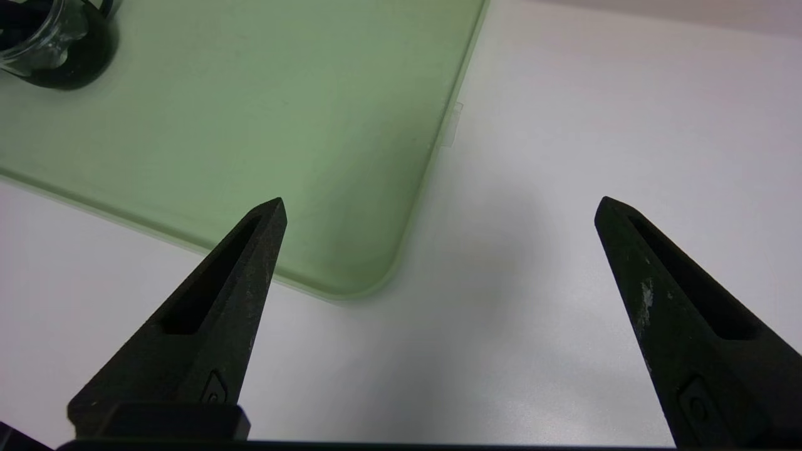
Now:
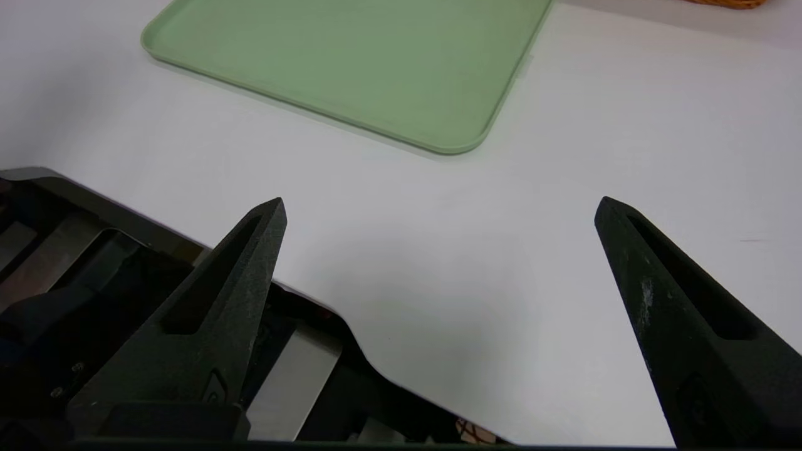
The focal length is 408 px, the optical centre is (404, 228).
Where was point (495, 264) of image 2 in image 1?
out of view
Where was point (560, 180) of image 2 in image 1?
[505, 319]
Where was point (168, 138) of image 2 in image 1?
[0, 291]
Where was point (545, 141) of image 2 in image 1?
[483, 254]
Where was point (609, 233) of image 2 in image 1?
on the gripper
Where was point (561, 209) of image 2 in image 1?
[507, 369]
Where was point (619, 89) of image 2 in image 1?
[587, 150]
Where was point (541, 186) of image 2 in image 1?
[478, 332]
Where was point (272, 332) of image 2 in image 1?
out of view
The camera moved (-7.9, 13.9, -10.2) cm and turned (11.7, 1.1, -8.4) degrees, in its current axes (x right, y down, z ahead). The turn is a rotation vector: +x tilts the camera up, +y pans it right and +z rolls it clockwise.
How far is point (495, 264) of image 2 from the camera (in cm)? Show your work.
In image 1: out of view, so can't triangulate
Depth by eye ≈ 28.4 cm
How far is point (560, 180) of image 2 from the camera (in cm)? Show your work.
In image 1: (505, 319)
Lens distortion: small
With the camera's turn undone = (505, 319) rotated by (-11.7, -1.1, 8.4) degrees = (482, 426)
Disparity in y = 426 − 180 = 246 px
Pixels from centre = 426 − 228 = 198 px
Depth = (focal length × move down − pixels from centre × move ahead) / disparity = (408 × 13.9 − 198 × (-10.2)) / 246 = (5671.2 − (-2019.6)) / 246 = 7690.8 / 246 = 31.3 cm
